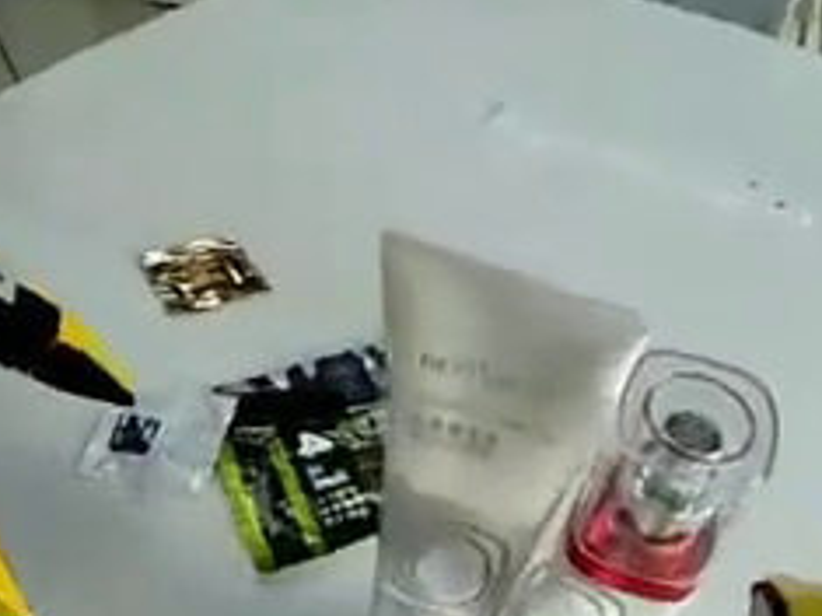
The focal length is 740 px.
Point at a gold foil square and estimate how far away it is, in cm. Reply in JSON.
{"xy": [201, 271], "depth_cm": 44.9}
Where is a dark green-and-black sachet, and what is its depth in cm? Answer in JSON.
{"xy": [309, 460], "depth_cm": 33.3}
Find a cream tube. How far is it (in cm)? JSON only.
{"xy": [480, 456], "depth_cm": 17.0}
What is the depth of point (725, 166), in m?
0.58
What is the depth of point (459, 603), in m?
0.16
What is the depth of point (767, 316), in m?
0.42
